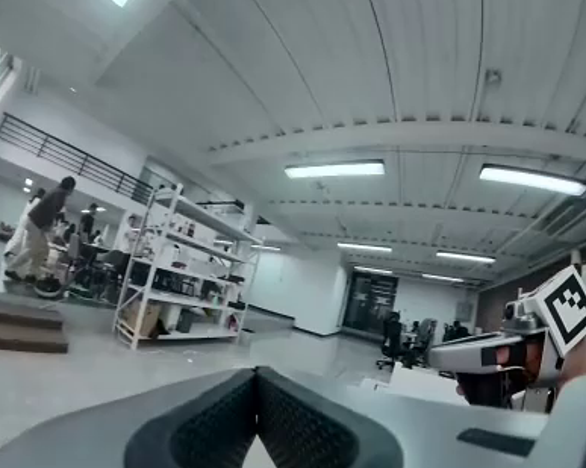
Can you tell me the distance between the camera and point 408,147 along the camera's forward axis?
101.03 inches

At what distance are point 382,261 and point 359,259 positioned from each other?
589 millimetres

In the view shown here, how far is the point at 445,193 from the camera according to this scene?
10.545 feet

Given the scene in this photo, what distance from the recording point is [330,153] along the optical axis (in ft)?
9.920

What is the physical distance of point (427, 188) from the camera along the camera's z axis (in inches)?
127.67

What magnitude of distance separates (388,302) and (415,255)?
4.508 ft

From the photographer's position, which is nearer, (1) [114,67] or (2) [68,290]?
(1) [114,67]

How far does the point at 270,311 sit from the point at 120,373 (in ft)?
15.494

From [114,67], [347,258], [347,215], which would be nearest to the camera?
[114,67]

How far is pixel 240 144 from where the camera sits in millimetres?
3133

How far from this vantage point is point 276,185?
422.8cm

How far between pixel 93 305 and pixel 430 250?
6696 millimetres

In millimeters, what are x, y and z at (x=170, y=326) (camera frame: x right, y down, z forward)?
(-1577, 1198, 2548)

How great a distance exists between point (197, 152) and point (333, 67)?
7.778ft

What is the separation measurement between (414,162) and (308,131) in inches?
54.71

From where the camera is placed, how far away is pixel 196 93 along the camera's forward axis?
223.8 centimetres

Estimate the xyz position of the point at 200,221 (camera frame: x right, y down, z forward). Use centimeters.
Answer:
(-144.7, -21.1, 342.5)

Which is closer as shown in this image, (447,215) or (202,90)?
(202,90)

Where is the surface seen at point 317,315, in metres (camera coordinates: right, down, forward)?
(0.642, 2.035, 5.545)

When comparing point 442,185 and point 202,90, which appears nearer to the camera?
point 202,90

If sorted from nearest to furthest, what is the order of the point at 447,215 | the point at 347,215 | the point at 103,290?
the point at 103,290
the point at 447,215
the point at 347,215

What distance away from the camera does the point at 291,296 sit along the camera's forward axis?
5.876 metres

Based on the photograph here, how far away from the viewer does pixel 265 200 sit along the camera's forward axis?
4920 mm
